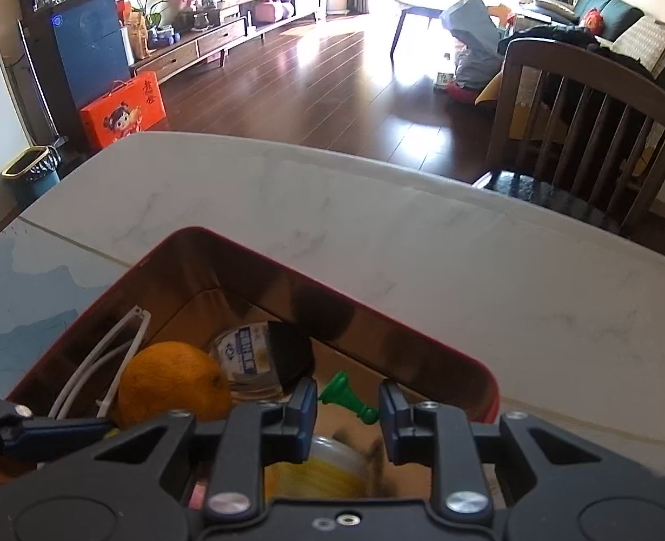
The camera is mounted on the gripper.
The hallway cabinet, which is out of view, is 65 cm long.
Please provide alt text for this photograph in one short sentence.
A black gripper reaches over a tray of assorted items on a pale marble-patterned table in a sunlit room.
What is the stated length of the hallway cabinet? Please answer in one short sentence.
The hallway cabinet is stated to be 65 cm long.
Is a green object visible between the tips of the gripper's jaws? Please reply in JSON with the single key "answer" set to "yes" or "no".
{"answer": "yes"}
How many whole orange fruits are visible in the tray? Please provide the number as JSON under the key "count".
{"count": 1}
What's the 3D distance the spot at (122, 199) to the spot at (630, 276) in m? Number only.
0.456
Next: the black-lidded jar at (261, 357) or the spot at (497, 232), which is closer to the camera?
black-lidded jar at (261, 357)
